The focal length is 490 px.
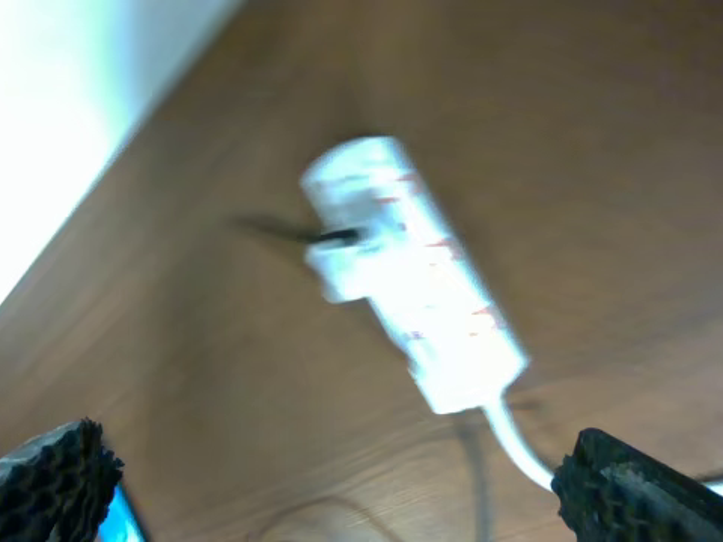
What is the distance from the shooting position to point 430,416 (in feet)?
1.233

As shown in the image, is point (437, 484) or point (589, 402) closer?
point (589, 402)

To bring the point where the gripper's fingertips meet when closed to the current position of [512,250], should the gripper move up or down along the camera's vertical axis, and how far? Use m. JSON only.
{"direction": "up", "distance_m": 0.048}

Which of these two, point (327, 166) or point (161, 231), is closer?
point (327, 166)

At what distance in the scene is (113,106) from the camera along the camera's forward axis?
1.571 feet

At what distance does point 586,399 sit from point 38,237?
628 millimetres

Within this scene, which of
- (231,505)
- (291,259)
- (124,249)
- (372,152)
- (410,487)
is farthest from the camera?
(124,249)

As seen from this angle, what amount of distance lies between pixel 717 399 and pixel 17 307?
2.542ft

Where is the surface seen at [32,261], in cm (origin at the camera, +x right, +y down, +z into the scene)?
(-43.8, -1.3, 62.8)

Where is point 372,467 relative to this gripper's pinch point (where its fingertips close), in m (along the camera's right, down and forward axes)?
(0.013, 0.127, 0.307)

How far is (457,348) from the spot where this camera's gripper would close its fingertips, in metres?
0.251

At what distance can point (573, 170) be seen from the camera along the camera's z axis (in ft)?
1.048

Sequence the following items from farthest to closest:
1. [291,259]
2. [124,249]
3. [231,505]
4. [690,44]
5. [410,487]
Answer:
[124,249]
[231,505]
[291,259]
[410,487]
[690,44]

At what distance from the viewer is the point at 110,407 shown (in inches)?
22.26

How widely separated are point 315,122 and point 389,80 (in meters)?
0.072

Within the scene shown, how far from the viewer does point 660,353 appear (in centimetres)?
30.3

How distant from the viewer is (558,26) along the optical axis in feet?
1.045

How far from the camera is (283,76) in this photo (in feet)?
1.382

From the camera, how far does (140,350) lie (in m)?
0.533

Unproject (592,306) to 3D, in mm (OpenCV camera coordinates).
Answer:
(148, 23, 319)

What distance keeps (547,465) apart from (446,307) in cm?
12.8

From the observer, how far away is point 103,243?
55.4 cm

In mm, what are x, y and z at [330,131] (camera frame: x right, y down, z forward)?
(-26, -115, 402)

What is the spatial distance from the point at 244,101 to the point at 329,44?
9.7 centimetres

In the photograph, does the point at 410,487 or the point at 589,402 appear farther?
the point at 410,487

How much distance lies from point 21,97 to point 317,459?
41.3 centimetres

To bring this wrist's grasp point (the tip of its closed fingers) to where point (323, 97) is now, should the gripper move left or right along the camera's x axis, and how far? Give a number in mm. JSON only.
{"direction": "left", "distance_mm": 28}
